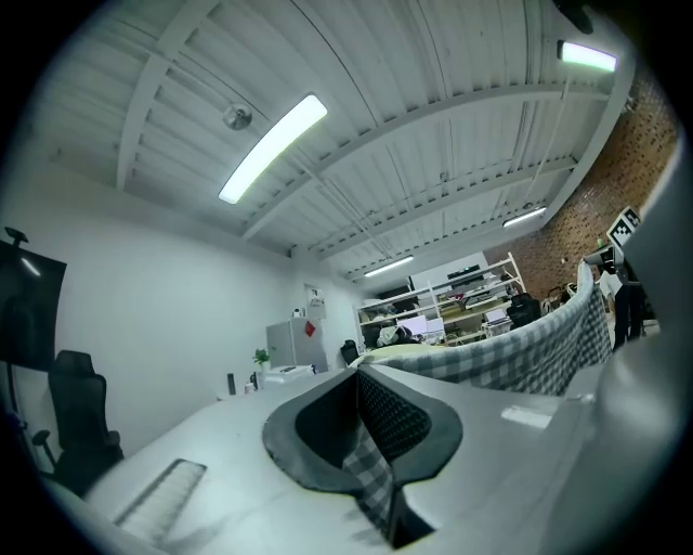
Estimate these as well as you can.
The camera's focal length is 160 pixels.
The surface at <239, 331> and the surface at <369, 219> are 2.36 metres apart.
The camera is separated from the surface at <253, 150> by 0.85 metres.
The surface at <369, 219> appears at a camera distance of 2.48 metres.
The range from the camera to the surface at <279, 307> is 2.22 metres.
